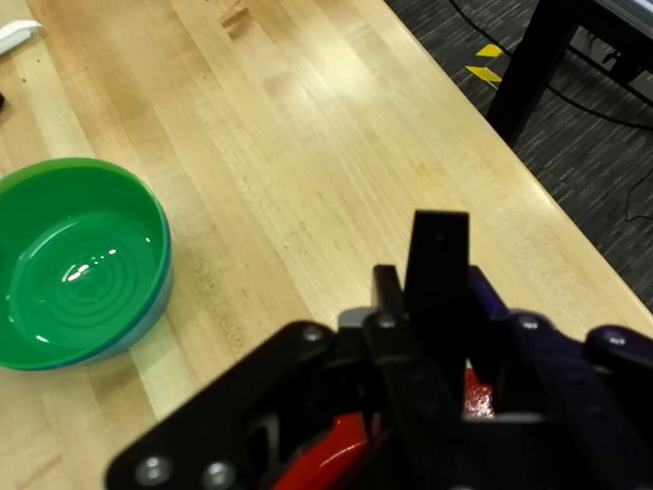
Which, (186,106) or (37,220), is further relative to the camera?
(186,106)

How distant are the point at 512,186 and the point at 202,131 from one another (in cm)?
22.4

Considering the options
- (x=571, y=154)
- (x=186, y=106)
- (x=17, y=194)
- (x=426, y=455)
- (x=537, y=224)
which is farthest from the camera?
(x=571, y=154)

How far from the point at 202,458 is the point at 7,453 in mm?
270

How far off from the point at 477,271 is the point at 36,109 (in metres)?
0.358

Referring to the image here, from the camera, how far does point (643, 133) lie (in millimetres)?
1599

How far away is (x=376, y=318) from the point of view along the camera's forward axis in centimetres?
12.7

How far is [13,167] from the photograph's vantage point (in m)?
0.358

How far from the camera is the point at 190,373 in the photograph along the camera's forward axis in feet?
0.982

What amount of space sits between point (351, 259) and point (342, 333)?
0.638 ft

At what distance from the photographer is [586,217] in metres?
1.470

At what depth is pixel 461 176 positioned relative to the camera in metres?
0.346

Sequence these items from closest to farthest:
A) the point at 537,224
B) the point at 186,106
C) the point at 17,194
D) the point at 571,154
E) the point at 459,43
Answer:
the point at 17,194 → the point at 537,224 → the point at 186,106 → the point at 571,154 → the point at 459,43

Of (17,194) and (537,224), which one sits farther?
(537,224)

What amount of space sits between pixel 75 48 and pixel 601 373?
43.2 cm

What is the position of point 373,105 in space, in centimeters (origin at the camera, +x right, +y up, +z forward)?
(3.5, 10.5, 37.3)

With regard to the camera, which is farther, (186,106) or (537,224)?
(186,106)

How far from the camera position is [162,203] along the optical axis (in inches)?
13.55

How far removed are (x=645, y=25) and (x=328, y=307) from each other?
1.608ft

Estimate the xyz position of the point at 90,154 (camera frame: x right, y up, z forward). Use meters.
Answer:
(-0.168, 0.065, 0.362)

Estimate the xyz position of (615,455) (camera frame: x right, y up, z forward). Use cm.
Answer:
(4.3, -3.1, 7.3)

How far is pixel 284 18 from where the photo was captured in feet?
1.346

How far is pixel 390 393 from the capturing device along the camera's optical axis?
0.092 meters
